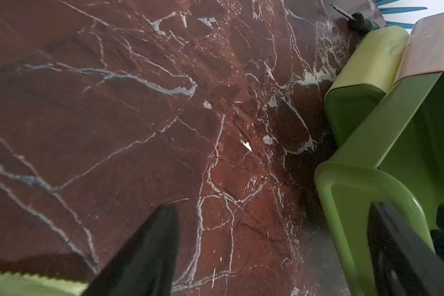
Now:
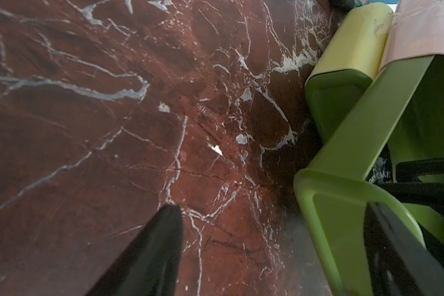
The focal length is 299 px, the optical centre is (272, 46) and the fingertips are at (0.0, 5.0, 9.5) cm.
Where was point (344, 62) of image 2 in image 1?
[360, 78]
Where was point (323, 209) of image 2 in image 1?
[339, 200]
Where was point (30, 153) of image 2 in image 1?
[116, 127]
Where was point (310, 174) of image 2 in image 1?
[329, 166]
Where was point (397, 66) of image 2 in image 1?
[409, 81]
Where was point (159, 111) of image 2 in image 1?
[204, 107]
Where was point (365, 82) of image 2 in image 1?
[379, 96]
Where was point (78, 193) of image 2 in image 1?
[146, 164]
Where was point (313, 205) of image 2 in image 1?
[331, 196]
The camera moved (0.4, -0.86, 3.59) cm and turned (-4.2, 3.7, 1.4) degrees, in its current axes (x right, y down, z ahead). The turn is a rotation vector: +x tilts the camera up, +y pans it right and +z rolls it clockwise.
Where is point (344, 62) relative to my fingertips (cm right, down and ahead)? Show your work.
Same point in image 1: (360, 78)
Lens distortion: small
Without the rotation = (360, 78) rotated by (4.2, -3.7, -1.4) degrees = (339, 54)
Disparity in y = 54 - 62 = -8 px, too small to triangulate
Depth: about 29.2 cm
Right of the camera = (x - centre x) * depth / focal length = (344 - 272) * 29.2 / 299 = 7.0 cm
Down from the camera = (y - centre y) * depth / focal length = (62 - 46) * 29.2 / 299 = 1.6 cm
From the fingertips = (right, down, depth) - fingertips = (7.0, 1.6, 29.2) - (0.0, 5.0, 9.5) = (7.0, -3.4, 19.7) cm
Is that point where the fingertips would close? no
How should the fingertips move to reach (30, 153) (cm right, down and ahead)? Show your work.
Same point in image 1: (116, 127)
Lens distortion: small
Without the rotation = (116, 127) rotated by (4.2, -3.7, -1.4) degrees = (95, 110)
Disparity in x = 95 - 30 = 65 px
Pixels from centre = 95 - 272 = -177 px
Depth = (focal length * move right - pixels from centre * move ahead) / disparity = (299 * 0.4 - (-177) * 3.59) / 65 = (119.6 - (-635.43)) / 65 = 755.03 / 65 = 11.6 cm
Right of the camera: about -9.4 cm
Down from the camera: about 3.9 cm
From the fingertips = (right, down, depth) - fingertips = (-9.4, 3.9, 11.6) - (0.0, 5.0, 9.5) = (-9.4, -1.1, 2.1) cm
Is that point where the fingertips would close? no
